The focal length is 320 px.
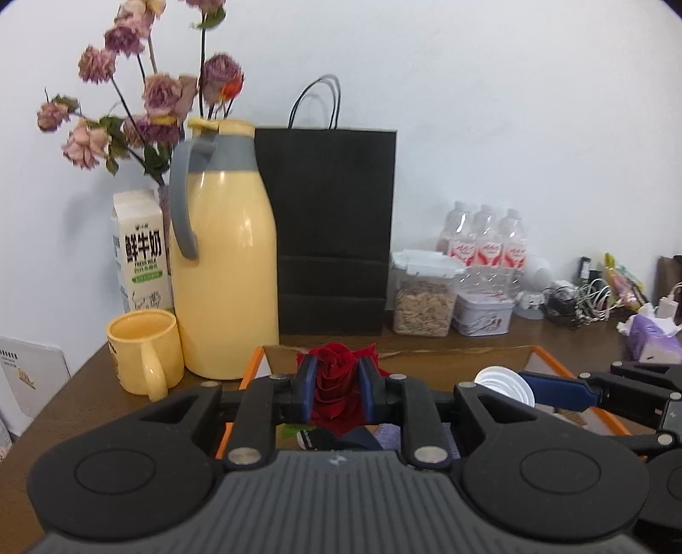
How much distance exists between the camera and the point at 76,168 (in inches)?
19.35

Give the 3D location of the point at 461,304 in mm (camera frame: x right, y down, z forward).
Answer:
(217, 34, 534)

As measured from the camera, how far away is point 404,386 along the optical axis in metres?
0.10

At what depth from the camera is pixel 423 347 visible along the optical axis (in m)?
0.49

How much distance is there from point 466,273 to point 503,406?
1.775 feet

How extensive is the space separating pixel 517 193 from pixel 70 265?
3.389 ft

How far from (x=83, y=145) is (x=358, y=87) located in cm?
47.2

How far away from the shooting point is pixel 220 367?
0.36 meters

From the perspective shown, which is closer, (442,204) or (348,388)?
(348,388)

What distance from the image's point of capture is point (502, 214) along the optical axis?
60.3cm

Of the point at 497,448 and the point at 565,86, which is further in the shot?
the point at 565,86

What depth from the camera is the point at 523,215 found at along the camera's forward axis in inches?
23.95

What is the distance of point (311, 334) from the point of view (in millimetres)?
520

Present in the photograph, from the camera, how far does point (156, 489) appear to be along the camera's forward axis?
4.3 cm

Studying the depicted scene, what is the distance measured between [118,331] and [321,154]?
37.7 centimetres

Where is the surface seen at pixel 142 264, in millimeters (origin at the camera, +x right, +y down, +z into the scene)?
(-288, -30, 404)

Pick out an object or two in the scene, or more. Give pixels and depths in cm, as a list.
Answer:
- yellow mug (143,350): 29.1 cm
- milk carton (138,252): 39.5 cm
- black paper bag (333,230): 48.0 cm
- cereal container (424,294): 49.8 cm
- yellow thermos jug (226,273): 33.8 cm
- orange-rimmed tray (551,362): 29.9 cm
